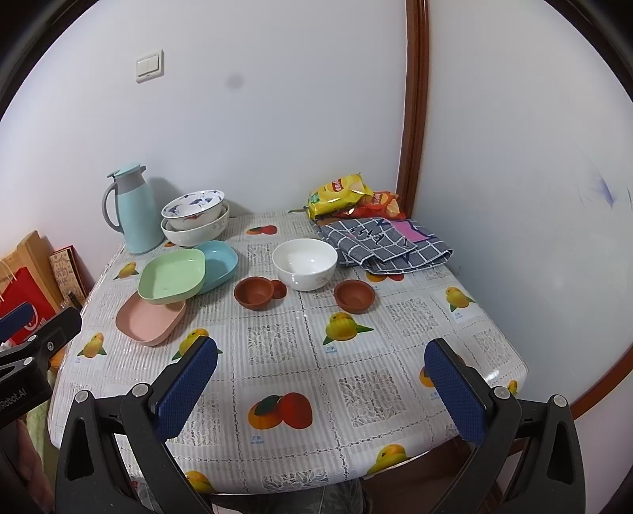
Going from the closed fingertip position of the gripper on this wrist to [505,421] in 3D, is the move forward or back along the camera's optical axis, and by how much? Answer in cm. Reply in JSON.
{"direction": "back", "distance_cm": 8.1}

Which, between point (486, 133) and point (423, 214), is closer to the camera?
point (486, 133)

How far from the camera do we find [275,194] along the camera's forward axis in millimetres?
717

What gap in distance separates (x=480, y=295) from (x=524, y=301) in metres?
0.149

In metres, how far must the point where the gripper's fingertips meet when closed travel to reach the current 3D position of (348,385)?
0.219

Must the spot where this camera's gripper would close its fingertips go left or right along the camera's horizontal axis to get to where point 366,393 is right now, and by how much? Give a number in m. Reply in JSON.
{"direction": "right", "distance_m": 0.059}

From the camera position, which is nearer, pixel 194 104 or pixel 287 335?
pixel 287 335

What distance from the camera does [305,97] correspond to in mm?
562

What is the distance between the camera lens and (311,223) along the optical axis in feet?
2.189

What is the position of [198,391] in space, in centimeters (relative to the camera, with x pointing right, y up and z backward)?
(-5.2, -5.1, -8.4)

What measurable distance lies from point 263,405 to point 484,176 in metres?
0.650

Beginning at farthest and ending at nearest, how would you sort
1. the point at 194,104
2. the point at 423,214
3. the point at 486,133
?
the point at 423,214, the point at 194,104, the point at 486,133

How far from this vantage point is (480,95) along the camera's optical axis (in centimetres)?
38.5

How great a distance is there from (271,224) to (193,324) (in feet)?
1.210

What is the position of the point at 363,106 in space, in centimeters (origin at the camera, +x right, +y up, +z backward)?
(12.7, 49.8, -61.4)

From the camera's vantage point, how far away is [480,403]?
0.197 feet

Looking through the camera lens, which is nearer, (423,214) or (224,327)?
(224,327)

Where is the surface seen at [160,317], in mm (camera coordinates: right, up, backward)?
(-299, -89, -377)

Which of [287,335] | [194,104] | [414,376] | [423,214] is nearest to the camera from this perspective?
[414,376]

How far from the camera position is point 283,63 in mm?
480

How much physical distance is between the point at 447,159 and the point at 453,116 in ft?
0.442

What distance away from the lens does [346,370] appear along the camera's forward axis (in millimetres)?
326

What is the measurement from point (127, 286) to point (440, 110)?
955mm

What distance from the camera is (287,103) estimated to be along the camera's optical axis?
1.836 ft

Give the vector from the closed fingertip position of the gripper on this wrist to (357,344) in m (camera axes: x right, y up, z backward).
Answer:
(0.053, -0.078, -0.230)

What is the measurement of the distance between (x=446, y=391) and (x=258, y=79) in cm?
73.2

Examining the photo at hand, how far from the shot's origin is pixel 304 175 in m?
0.707
